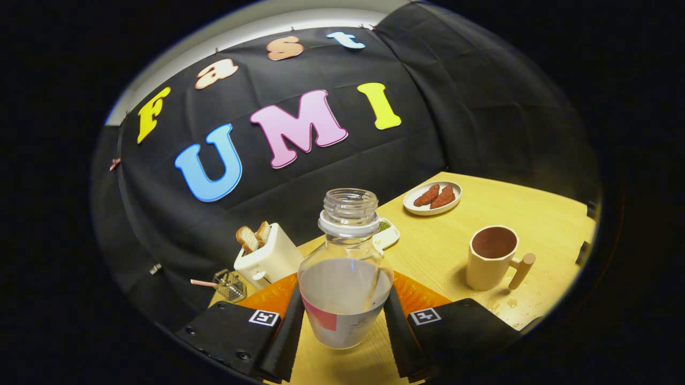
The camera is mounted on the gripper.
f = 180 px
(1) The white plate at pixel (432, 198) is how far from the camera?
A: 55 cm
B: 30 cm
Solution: A
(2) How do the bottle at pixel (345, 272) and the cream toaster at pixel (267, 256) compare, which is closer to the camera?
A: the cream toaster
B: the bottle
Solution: B
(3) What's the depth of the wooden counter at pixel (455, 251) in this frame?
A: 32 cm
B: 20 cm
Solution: A
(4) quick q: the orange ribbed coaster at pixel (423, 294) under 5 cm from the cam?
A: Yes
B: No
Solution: B
